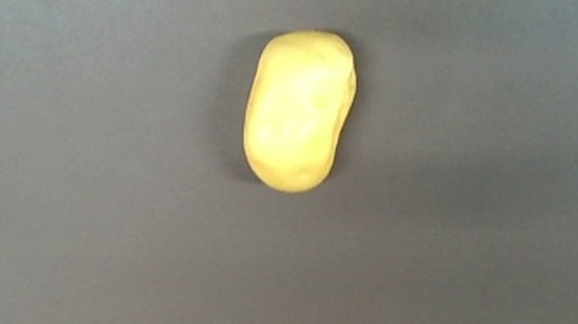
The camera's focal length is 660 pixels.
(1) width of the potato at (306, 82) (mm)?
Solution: approx. 52 millimetres
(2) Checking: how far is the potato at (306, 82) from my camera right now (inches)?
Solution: approx. 13.3 inches
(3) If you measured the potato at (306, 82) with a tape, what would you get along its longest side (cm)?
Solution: approx. 8.6 centimetres
